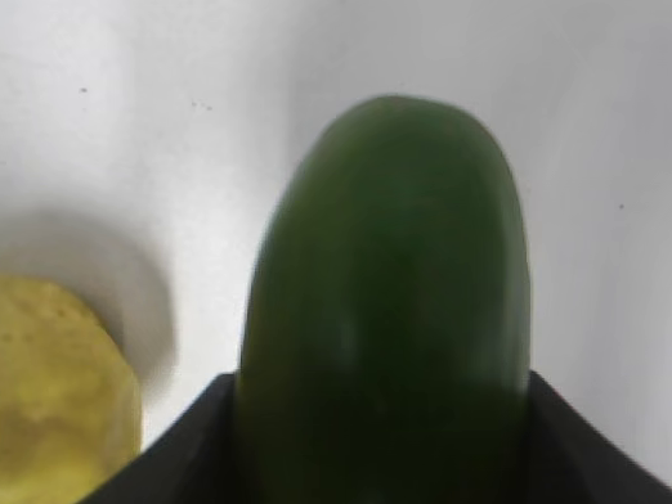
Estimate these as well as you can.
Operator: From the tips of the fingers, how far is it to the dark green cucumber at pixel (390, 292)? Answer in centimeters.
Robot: 4
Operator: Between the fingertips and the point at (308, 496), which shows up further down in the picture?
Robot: the point at (308, 496)
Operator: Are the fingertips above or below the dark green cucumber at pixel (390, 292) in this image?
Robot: below
